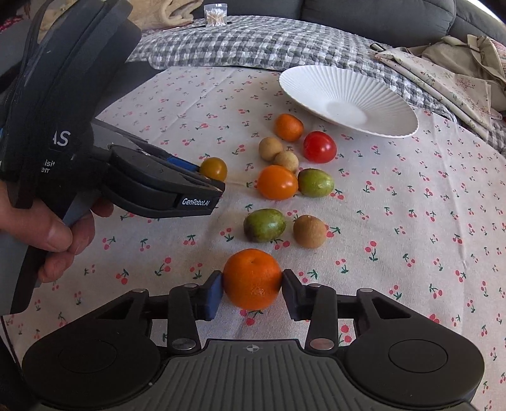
What's the spatial distance between the red tomato at pixel (x=320, y=149) and the ribbed white plate at pixel (x=345, y=97)?
A) 12.1 cm
B) 37.3 cm
C) 25.7 cm
D) 17.7 cm
Answer:
D
Before the grasp: does the green fruit at pixel (x=264, y=224) fit within a 5.3 cm grip aperture?
A) No
B) Yes
Answer:
B
Determine the physical width of the orange tomato at pixel (x=276, y=183).
A) 7.9 cm
B) 5.5 cm
C) 3.8 cm
Answer:
C
